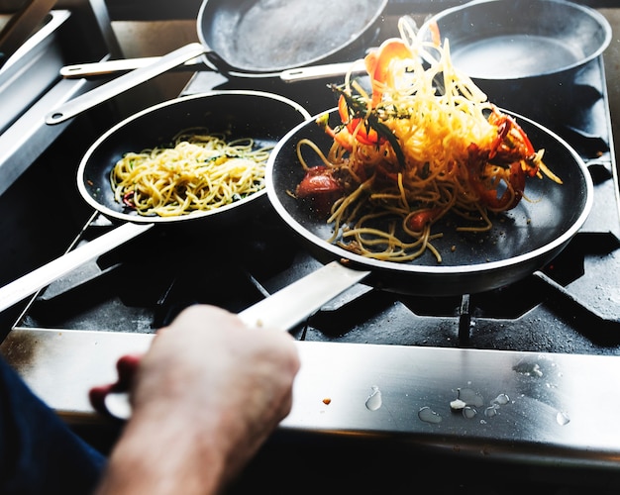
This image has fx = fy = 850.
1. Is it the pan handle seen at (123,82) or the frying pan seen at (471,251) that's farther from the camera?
the pan handle
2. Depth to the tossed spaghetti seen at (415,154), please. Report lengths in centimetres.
79.3 cm
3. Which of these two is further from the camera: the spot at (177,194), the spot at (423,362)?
the spot at (177,194)
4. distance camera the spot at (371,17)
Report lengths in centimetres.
107.6 cm
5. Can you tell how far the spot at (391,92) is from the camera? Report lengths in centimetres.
79.4 cm
